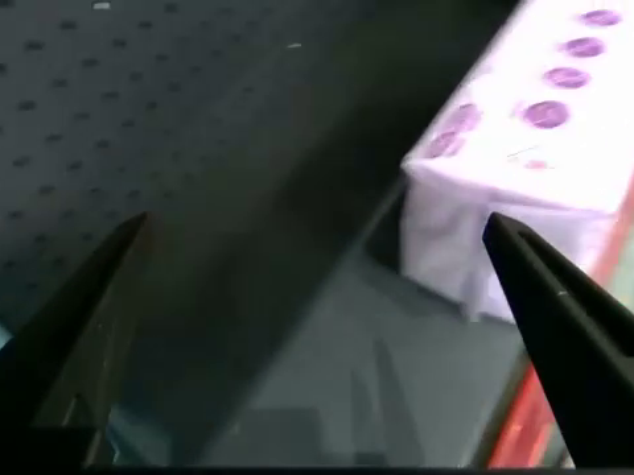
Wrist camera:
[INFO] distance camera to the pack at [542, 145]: 21 cm
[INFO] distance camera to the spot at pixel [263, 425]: 25 cm
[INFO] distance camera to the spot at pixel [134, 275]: 11 cm
